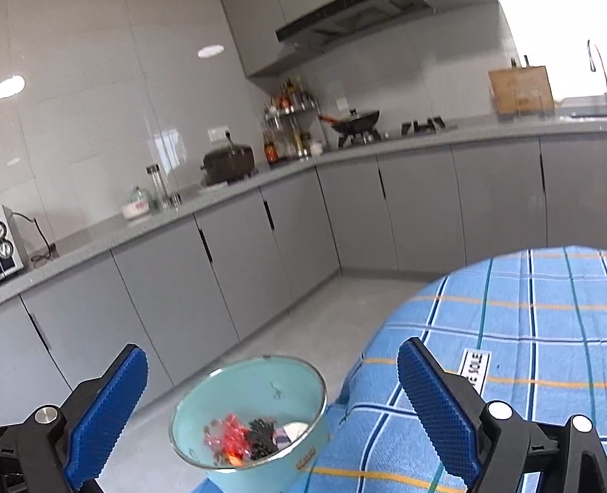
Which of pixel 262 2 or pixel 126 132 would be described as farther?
pixel 262 2

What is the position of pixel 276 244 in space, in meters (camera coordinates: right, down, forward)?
(-0.136, -0.010, 1.719)

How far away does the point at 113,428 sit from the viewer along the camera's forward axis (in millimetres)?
76

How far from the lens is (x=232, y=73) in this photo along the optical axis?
2143 millimetres

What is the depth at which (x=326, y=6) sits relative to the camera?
1.485 metres

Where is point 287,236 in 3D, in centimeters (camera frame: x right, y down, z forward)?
(-8.3, -5.3, 177.2)

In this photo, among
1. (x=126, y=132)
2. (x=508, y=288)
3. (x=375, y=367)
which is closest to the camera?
(x=375, y=367)

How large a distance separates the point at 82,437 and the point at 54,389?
1.285m

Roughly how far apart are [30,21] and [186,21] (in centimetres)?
107.8

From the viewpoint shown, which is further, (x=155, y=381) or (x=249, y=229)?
(x=249, y=229)

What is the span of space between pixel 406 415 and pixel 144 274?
1.147 m

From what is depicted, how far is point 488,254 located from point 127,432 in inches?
72.42

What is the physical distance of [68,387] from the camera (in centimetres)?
93.8

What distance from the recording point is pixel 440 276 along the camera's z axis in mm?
1695

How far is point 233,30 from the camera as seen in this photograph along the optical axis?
208.8 cm

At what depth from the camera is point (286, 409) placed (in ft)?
1.694

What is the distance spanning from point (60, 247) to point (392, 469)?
65.85 inches

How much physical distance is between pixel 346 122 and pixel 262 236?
82.6cm

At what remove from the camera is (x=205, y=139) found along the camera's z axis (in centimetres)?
201.6

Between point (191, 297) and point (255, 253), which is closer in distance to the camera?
point (191, 297)

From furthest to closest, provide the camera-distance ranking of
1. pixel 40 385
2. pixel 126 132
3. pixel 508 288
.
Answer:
pixel 126 132 → pixel 40 385 → pixel 508 288

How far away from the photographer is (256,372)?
50.9 centimetres

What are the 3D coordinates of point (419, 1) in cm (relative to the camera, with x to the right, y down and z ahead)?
(69.5, -137.5, 144.6)
